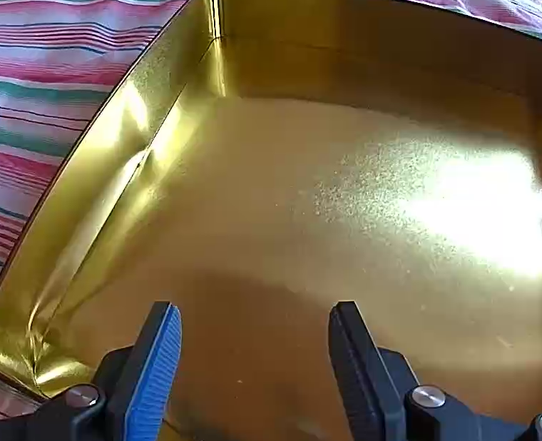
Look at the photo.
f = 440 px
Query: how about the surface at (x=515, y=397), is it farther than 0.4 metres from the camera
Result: No
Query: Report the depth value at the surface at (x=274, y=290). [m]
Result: 0.196
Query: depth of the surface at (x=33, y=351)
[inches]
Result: 6.6
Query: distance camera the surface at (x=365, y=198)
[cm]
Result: 22.4
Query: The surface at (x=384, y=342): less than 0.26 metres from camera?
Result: Yes
